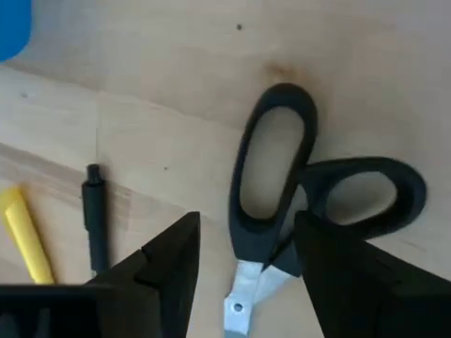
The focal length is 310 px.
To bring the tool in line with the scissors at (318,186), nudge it right.
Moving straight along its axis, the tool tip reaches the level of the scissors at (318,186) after 1.3cm.
